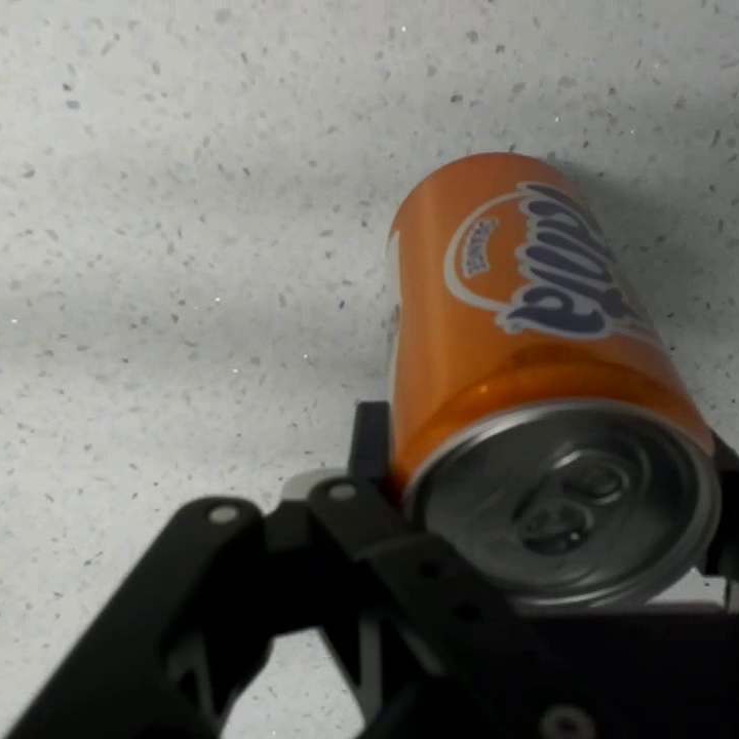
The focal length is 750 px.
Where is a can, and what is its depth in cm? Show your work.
Location: (554, 473)
Edges: (391, 467), (652, 324)
Span in the image = √((652 - 391)² + (467 - 324)²) = 298 px
Real span ≈ 5.7 cm
Depth = focal length · real span / span in the image = 750 · 5.7 / 298 = 14.3 cm
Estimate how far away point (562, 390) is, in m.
0.123
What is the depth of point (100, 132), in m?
0.201
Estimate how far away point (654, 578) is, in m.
0.143
